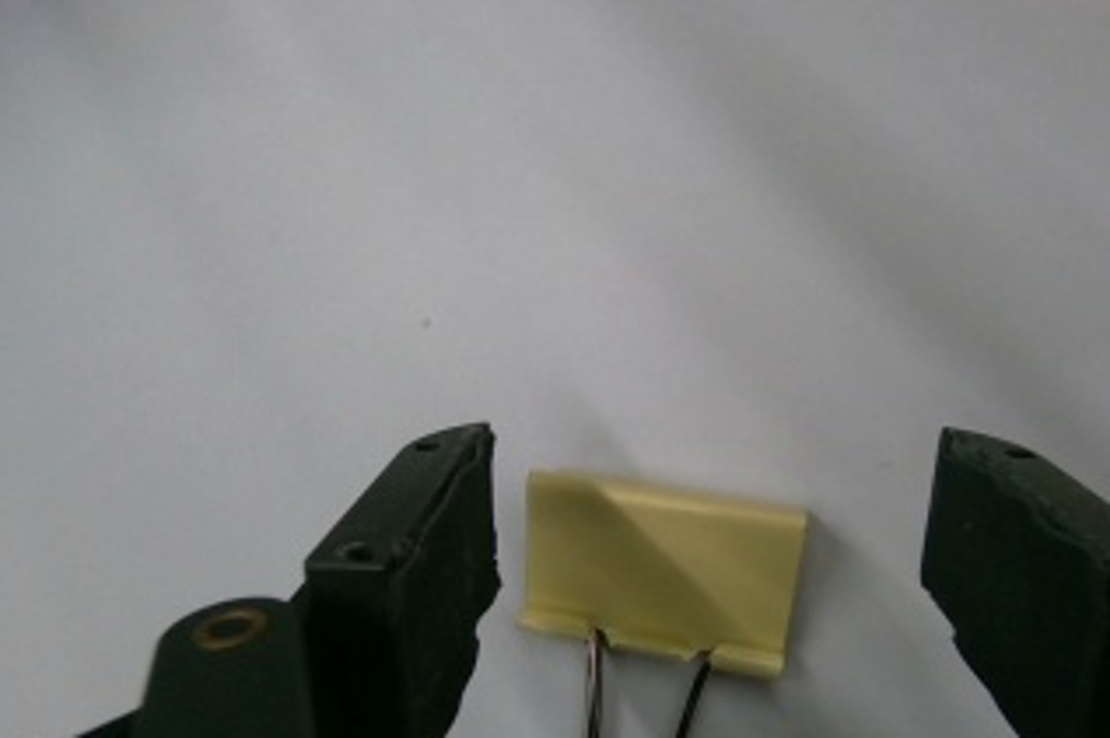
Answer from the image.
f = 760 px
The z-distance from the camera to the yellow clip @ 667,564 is 0.117 meters.
